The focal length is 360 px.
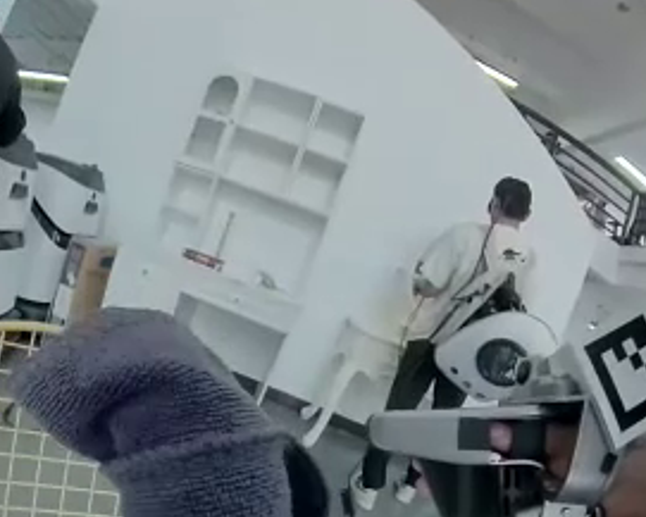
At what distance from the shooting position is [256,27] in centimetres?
226.5

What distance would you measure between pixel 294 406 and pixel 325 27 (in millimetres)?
2520

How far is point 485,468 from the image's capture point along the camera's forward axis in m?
0.213

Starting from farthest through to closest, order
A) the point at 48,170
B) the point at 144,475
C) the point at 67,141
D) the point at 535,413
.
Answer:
the point at 67,141 > the point at 48,170 > the point at 535,413 > the point at 144,475

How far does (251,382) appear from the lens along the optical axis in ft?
7.636

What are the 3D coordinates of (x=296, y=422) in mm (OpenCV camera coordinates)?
(-132, 1044, 2156)

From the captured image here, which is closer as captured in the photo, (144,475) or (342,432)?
(144,475)

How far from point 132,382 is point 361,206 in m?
2.307

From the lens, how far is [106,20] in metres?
2.223

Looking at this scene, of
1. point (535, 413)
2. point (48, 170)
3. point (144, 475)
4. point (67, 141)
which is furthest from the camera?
point (67, 141)

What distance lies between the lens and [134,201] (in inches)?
84.71

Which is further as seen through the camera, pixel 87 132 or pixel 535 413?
pixel 87 132

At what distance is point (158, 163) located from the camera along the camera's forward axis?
217.1 cm

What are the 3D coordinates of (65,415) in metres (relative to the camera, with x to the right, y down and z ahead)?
(-0.054, 0.033, 0.058)

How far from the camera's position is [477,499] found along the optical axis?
8.58 inches

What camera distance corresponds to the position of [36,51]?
11.281 feet

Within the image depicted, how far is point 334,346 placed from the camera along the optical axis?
7.701 feet

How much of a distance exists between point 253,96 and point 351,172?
0.758m

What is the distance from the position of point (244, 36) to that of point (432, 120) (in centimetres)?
130.3

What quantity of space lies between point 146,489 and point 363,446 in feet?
8.233

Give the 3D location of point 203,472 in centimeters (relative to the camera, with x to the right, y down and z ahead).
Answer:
(-2.1, 4.0, 5.7)

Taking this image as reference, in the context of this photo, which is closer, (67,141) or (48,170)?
(48,170)

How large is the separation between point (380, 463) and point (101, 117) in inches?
107.93
